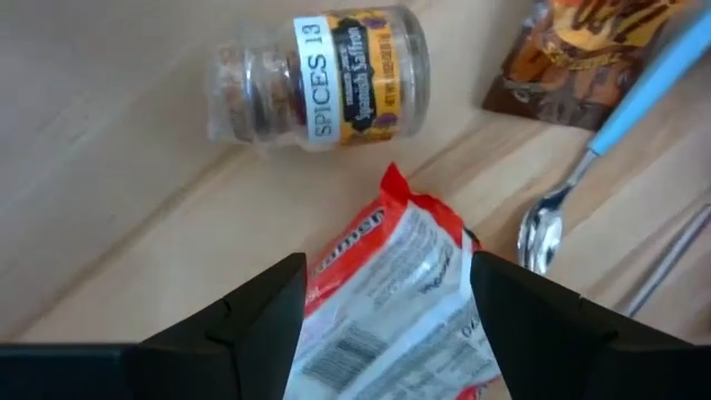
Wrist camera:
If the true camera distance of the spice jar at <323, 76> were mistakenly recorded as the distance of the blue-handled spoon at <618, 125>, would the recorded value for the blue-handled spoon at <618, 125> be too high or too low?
Too low
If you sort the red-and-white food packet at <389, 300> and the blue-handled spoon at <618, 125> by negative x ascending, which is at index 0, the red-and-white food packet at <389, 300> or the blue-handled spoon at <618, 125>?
The blue-handled spoon
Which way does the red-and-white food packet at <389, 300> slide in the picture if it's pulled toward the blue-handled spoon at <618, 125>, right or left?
Right
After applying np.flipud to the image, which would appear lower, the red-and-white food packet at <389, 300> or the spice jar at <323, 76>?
The spice jar
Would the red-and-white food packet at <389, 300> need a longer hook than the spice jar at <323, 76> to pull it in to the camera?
Yes
